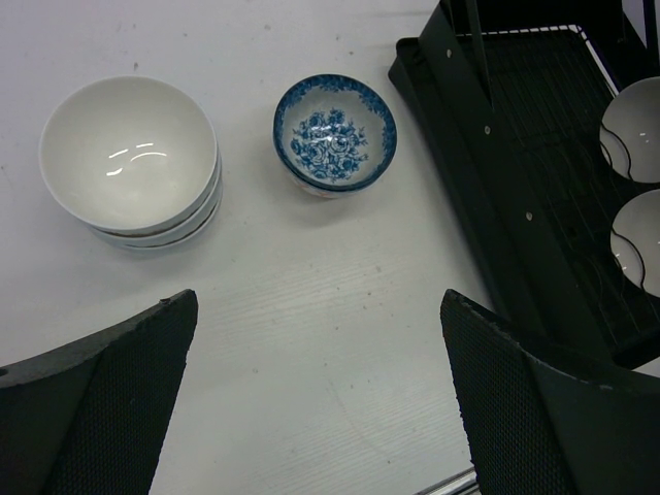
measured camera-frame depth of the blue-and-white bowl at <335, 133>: 420 millimeters
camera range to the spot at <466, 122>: 424 millimeters
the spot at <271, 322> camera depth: 379 millimeters
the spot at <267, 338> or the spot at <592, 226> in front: the spot at <267, 338>
